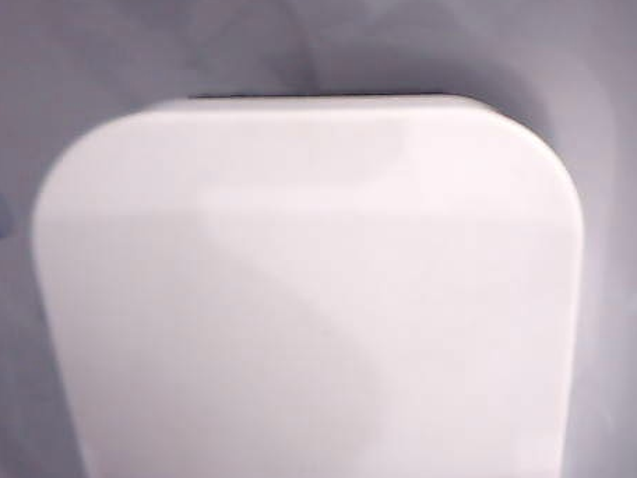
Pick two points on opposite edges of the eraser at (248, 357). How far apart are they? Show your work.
Actual span ≈ 6.2 cm
Edge pixels: (56, 357), (572, 357)
Span in pixels = 572 - 56 = 516 px
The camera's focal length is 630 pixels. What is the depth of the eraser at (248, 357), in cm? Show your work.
Distance = focal length × actual span / span in pixels = 630 × 6.2 / 516 = 7.6 cm
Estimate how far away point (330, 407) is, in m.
0.079
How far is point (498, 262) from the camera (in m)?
0.074
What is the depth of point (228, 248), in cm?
7.2
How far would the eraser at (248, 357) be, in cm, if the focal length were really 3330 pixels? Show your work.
Distance = focal length × actual span / span in pixels = 3330 × 6.2 / 516 = 40.0 cm
